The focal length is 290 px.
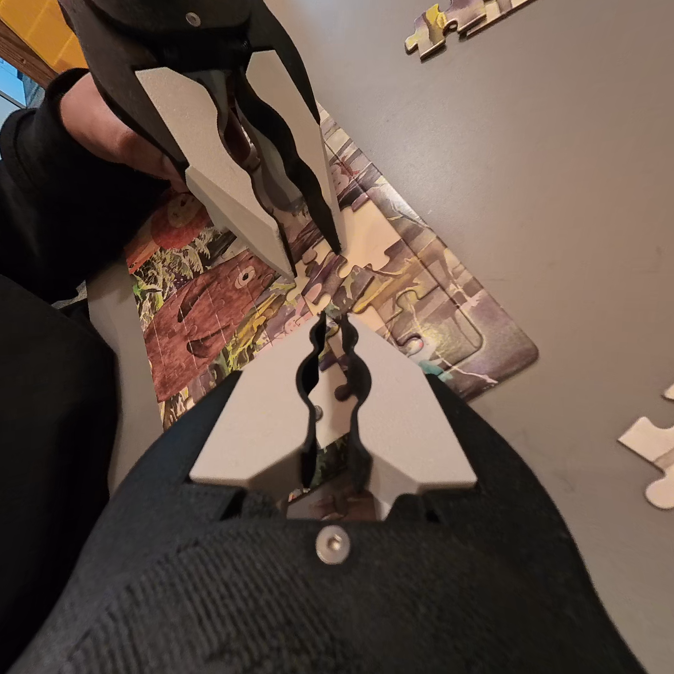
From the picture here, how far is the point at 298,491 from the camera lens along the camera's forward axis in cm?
14.9

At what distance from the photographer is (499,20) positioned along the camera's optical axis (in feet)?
0.504

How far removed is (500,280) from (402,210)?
63mm

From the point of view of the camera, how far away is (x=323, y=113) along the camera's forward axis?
0.656 feet

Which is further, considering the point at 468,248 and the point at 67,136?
the point at 67,136

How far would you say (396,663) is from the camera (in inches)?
1.49

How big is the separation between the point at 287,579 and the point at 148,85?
0.177 metres

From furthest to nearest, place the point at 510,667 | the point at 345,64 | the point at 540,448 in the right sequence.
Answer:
the point at 345,64, the point at 540,448, the point at 510,667

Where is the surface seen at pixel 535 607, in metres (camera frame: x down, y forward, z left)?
(0.040, 0.043, -0.029)

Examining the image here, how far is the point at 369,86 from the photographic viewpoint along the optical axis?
0.610ft

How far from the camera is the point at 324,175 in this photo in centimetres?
15.2

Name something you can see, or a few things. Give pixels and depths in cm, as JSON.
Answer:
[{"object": "joined strip", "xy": [470, 18], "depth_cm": 15.8}]

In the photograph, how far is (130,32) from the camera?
12.2 cm

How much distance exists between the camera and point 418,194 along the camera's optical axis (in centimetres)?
15.5

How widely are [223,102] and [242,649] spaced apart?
21.4cm

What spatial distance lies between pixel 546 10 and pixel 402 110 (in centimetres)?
7.3

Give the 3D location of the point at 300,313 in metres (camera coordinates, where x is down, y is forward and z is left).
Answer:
(-0.014, 0.173, 0.022)

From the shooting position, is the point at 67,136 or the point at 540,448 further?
the point at 67,136
